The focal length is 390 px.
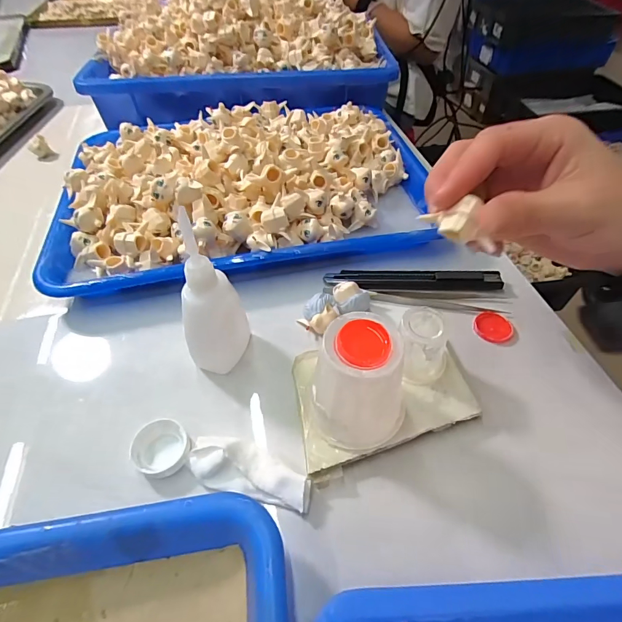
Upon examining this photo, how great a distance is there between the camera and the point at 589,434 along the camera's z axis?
228 mm

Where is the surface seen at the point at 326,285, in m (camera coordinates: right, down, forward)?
(0.012, -0.020, 0.305)

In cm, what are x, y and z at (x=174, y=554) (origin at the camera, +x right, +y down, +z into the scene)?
(-6.5, 11.6, 18.5)

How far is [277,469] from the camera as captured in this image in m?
0.21

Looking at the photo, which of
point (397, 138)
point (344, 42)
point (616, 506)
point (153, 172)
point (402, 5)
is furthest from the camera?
point (402, 5)

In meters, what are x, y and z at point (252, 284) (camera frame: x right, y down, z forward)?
(-0.047, -0.021, 0.313)

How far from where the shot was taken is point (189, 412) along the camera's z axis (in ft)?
0.80

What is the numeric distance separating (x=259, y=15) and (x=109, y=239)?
349 mm

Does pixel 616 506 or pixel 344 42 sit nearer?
pixel 616 506

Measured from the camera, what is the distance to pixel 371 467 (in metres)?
0.21

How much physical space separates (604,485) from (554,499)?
31 millimetres

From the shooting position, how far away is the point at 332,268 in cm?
31.7

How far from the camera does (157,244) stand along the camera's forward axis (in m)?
0.30

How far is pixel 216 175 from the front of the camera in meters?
0.31

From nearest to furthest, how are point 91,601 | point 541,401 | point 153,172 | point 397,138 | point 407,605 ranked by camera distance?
point 407,605
point 91,601
point 541,401
point 153,172
point 397,138

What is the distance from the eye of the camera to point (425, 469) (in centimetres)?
21.4

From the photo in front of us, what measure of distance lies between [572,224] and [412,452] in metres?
0.14

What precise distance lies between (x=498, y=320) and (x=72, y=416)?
0.958ft

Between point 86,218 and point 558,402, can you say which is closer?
point 558,402

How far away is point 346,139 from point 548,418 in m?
0.28

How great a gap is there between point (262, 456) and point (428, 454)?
0.305 feet

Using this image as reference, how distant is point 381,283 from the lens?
30.3cm

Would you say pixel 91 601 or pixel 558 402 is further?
pixel 558 402
